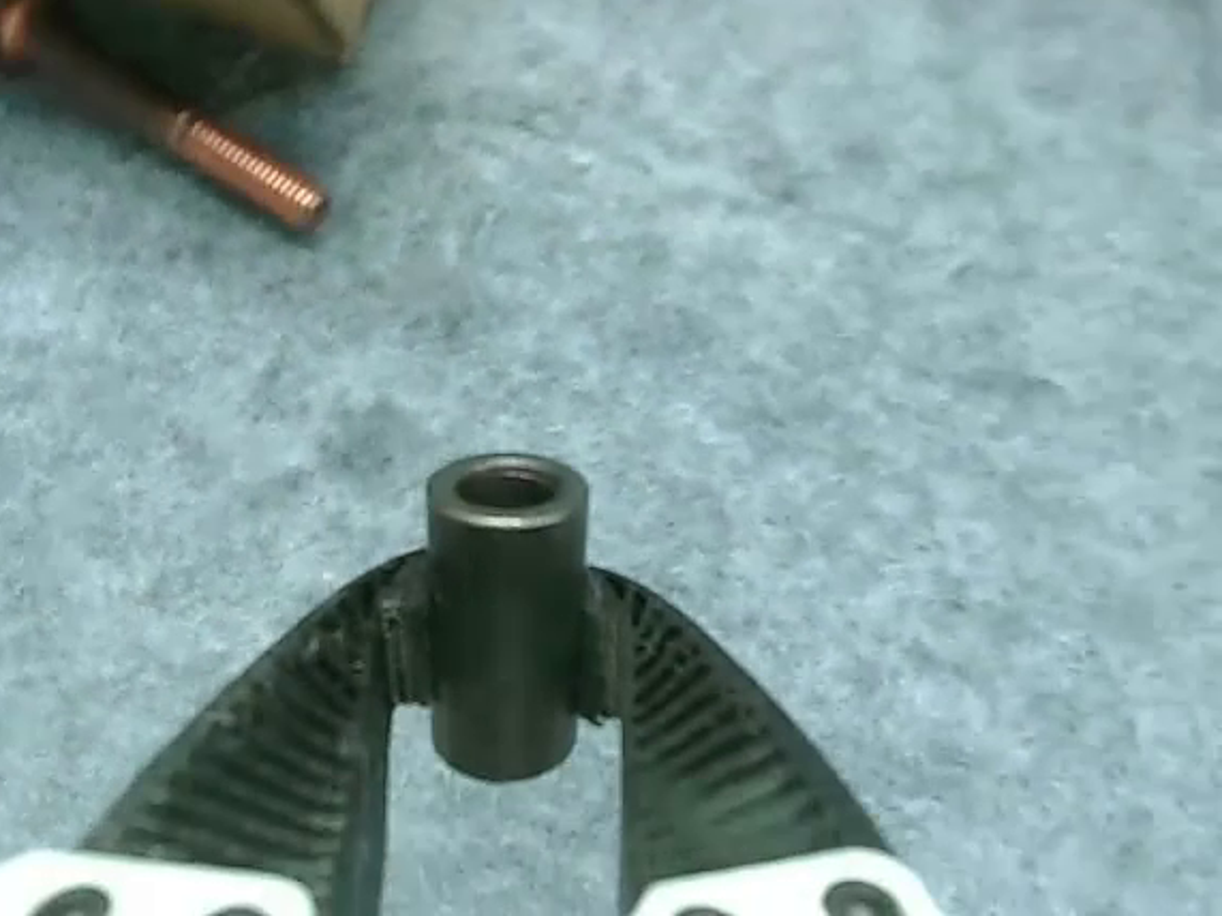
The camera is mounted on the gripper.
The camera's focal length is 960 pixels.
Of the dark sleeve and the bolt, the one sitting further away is the bolt.
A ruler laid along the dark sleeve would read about 1.5 inches.
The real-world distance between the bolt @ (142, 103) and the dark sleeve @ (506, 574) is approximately 5.0 inches.
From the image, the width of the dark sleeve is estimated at 0.7 inches.
